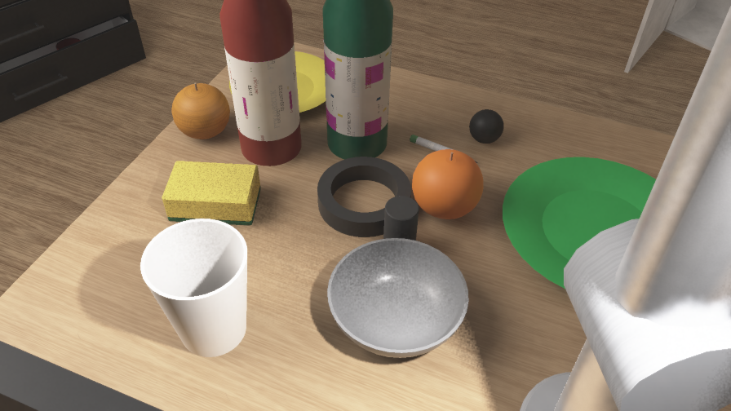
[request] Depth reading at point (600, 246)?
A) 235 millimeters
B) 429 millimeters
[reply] B)
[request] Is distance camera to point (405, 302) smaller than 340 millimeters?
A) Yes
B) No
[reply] B)
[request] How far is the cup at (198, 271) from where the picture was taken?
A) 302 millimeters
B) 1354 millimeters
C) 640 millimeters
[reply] C)
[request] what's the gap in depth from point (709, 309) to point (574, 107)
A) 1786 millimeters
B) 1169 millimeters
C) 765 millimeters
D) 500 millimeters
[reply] A)
